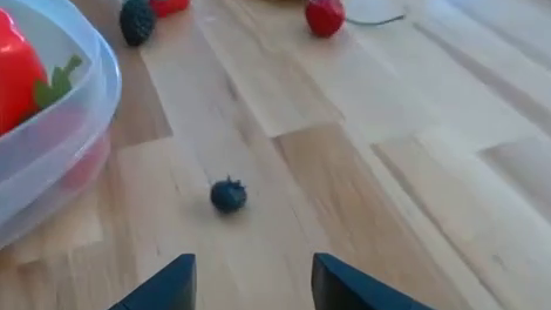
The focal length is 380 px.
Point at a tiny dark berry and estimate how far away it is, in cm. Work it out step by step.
Position in the image: (230, 196)
Edge pixels: (212, 202), (245, 188)
Span in pixels = sqrt((245 - 212)**2 + (202 - 188)**2) = 36 px
Actual span ~ 1.5 cm
Distance from the camera = focal length * actual span / span in pixels = 380 * 1.5 / 36 = 15.8 cm
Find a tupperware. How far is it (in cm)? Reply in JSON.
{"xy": [63, 121], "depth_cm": 13.3}
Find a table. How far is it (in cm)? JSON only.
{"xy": [427, 203], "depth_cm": 16.4}
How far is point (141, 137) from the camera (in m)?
0.190
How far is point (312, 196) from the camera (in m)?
0.167
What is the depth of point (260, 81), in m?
0.215
